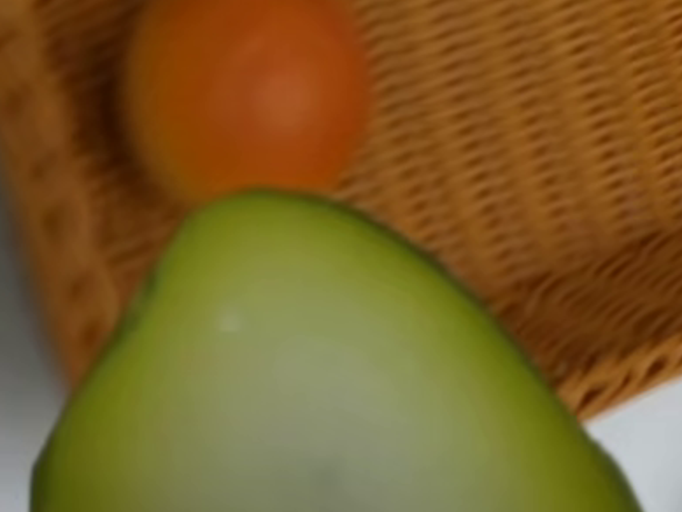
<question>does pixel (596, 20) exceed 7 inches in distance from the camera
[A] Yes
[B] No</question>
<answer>[A]</answer>
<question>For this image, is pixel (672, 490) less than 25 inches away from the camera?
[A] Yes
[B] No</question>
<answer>[A]</answer>
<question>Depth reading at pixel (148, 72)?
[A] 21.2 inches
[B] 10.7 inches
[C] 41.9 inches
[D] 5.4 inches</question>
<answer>[B]</answer>
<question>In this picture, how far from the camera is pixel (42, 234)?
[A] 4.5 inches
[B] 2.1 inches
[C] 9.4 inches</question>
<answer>[C]</answer>
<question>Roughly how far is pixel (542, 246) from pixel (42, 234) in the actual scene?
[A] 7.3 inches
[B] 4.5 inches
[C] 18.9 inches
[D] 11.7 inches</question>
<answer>[A]</answer>
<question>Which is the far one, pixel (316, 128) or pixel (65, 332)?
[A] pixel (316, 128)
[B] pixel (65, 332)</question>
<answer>[A]</answer>
